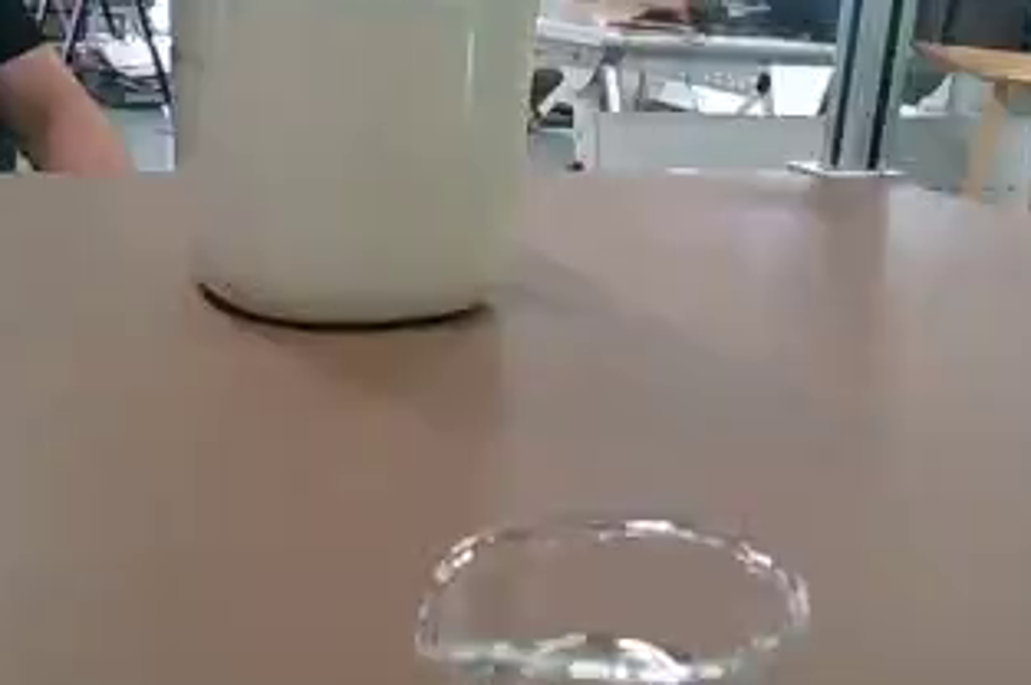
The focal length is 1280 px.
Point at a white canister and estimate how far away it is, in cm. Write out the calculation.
Position in the image: (354, 70)
Endpoints: (179, 128), (525, 128)
Size in pixels = 525 - 179 = 346 px
Physical size ≈ 12.8 cm
Distance from the camera = focal length * physical size / size in pixels = 1280 * 12.8 / 346 = 47.4 cm
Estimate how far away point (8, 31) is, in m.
1.170
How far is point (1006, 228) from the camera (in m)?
0.772
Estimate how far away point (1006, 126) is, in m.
3.170
